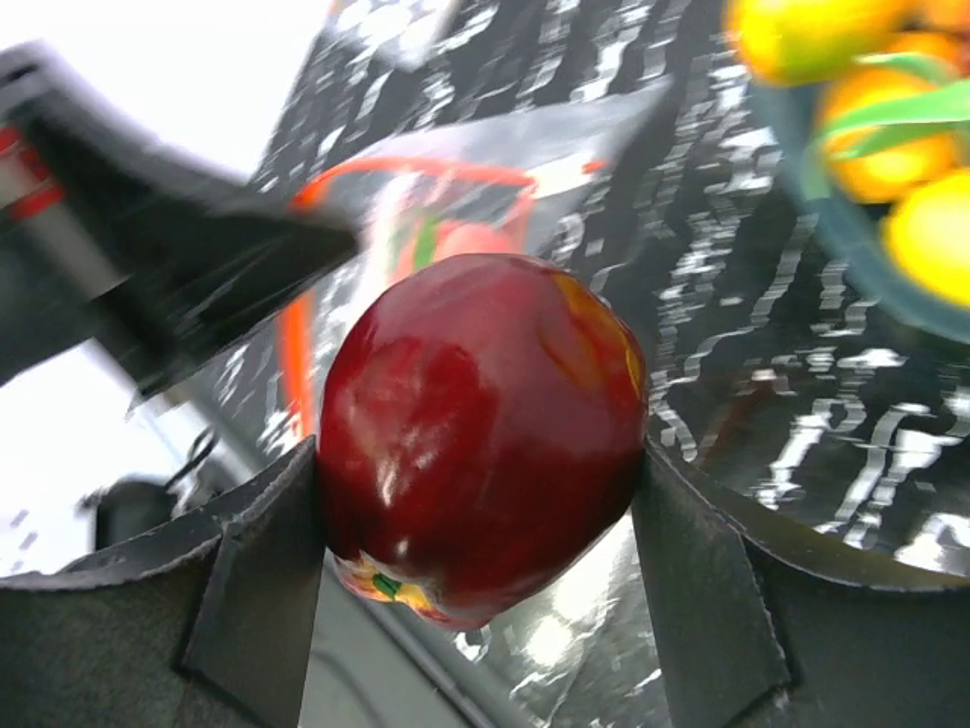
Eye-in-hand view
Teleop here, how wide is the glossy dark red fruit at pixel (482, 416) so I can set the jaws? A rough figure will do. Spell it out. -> Three inches
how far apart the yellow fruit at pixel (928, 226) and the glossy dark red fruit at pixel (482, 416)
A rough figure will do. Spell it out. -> Ten inches
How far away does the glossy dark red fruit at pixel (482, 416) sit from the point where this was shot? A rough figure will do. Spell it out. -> Four inches
